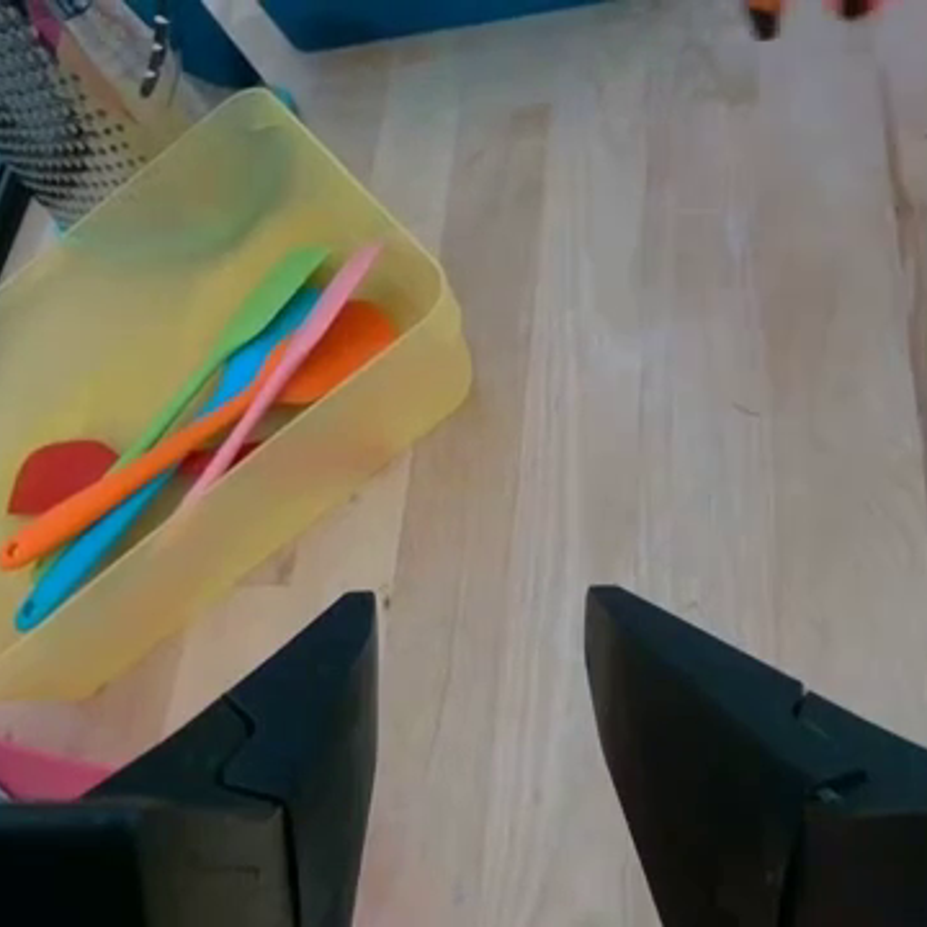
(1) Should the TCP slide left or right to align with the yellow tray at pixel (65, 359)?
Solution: Pretty sure it's left.
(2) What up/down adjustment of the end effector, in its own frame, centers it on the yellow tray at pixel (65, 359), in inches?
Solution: Move 1.5 inches down.
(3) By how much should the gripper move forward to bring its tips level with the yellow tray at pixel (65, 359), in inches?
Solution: About 13.3 inches along the axis.
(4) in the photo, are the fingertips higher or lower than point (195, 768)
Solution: In the photo, the fingertips appear higher than point (195, 768).
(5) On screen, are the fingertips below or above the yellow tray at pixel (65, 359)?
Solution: The fingertips appear below the yellow tray at pixel (65, 359) in the image.
